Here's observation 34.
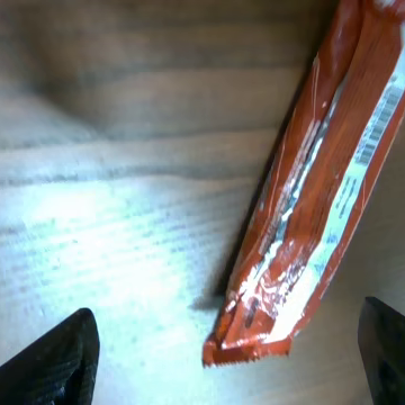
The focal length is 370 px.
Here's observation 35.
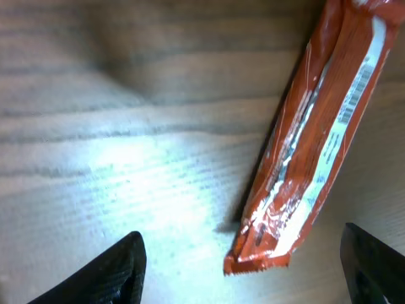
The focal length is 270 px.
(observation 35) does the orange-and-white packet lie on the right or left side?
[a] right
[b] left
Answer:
[a] right
